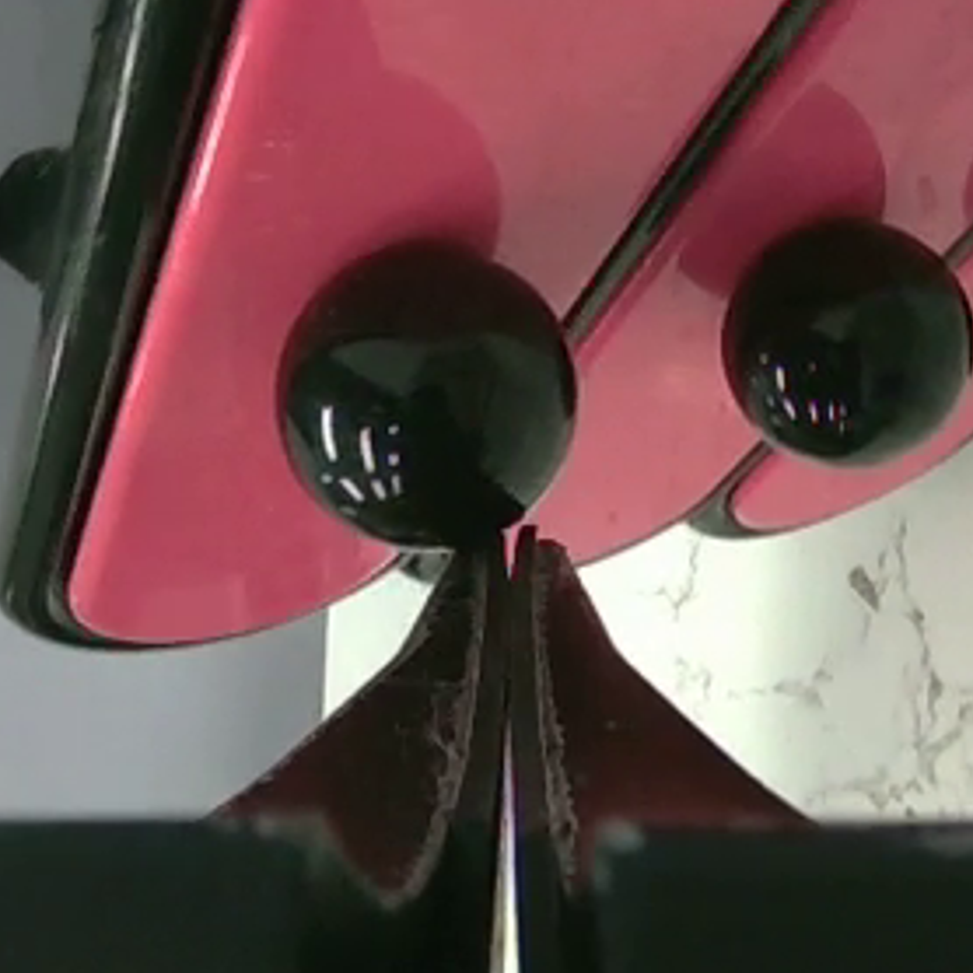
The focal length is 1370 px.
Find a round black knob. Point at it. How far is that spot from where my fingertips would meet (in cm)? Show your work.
Where the fingertips would meet: at (514, 566), depth ~ 14.9 cm
Round black knob: at (425, 397), depth ~ 12.8 cm
Ahead = object depth - fingertip depth = 12.8 - 14.9 = -2.1 cm
Right of the fingertips ~ -0.8 cm
Down from the fingertips ~ -1.9 cm
Distance = sqrt(ahead**2 + right**2 + down**2) = sqrt((-2.1)**2 + (-0.8)**2 + (-1.9)**2) = 2.9 cm
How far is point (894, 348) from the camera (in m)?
0.159
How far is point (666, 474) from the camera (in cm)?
22.4
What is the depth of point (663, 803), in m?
0.080
